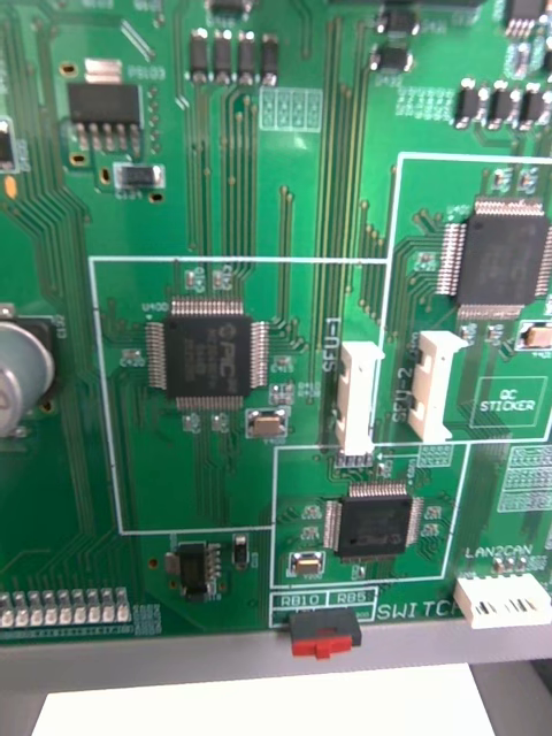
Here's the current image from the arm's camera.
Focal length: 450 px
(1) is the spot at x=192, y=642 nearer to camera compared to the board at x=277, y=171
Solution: no
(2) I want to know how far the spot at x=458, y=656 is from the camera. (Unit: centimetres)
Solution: 7.4 cm
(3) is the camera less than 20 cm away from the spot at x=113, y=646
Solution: yes
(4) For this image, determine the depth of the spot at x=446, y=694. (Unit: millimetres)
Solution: 266 mm
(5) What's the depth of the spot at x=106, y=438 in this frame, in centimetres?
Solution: 5.5 cm
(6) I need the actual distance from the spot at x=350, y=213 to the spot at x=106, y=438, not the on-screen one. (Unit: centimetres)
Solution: 3.8 cm
